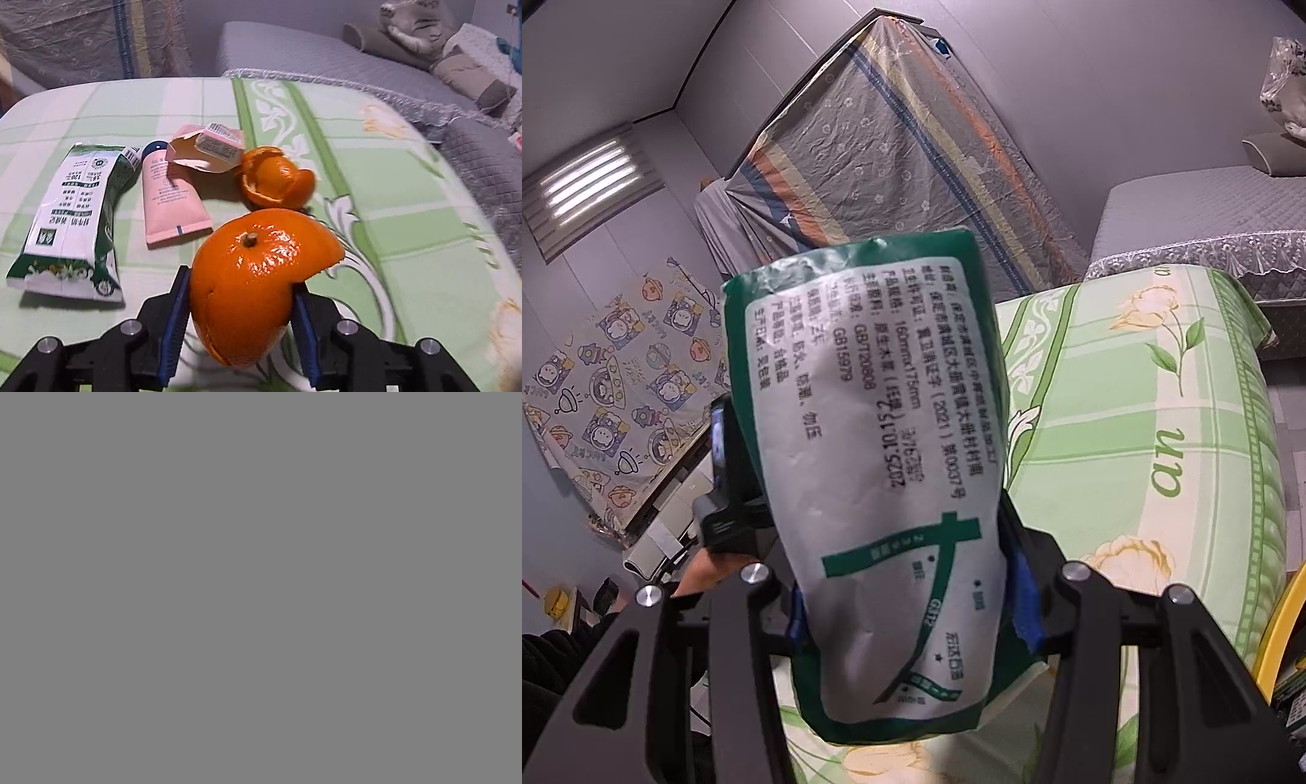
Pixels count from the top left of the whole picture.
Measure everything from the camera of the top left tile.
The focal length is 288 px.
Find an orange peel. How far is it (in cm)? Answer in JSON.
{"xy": [250, 284], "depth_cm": 9.0}
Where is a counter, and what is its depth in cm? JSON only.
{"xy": [7, 158], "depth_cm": 27.0}
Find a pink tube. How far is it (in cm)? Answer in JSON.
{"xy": [168, 200], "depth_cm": 22.3}
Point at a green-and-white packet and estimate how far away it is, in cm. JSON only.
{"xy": [75, 223], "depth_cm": 17.7}
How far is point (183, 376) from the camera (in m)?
0.144
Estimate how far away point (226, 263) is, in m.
0.095
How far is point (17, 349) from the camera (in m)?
0.131
